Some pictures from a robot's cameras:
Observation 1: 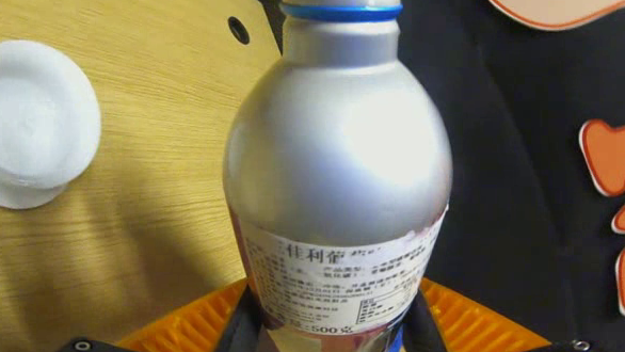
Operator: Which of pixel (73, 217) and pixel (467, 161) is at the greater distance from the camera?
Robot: Pixel (467, 161), by depth.
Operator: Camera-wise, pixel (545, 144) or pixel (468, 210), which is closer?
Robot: It looks like pixel (545, 144) is nearer.
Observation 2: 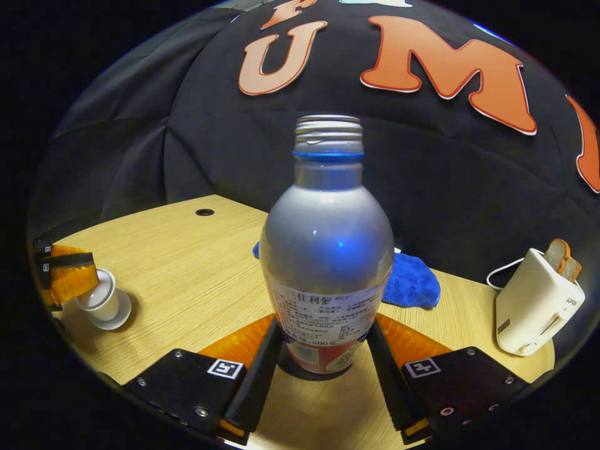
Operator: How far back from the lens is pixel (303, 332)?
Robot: About 88 mm from the camera.
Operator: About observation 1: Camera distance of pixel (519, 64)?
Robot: I'd say 388 mm.
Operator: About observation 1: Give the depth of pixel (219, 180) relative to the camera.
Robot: That's 359 mm.
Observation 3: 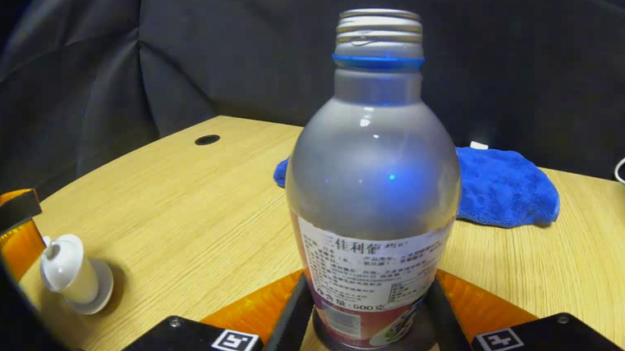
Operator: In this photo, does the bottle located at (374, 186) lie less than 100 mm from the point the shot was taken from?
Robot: yes
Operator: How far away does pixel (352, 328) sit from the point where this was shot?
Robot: 117 mm or so.
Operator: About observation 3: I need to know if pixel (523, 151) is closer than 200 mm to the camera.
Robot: no
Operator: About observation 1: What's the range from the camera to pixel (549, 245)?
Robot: That's 390 mm.
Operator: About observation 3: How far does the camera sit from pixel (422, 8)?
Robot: 250 mm from the camera.
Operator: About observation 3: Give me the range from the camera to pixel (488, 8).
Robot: Approximately 201 mm.
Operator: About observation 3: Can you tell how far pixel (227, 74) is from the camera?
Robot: It's 527 mm away.
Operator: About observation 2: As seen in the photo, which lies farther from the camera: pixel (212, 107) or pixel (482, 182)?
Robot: It would be pixel (212, 107).
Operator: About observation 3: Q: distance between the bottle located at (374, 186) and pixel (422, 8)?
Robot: My estimate is 325 mm.
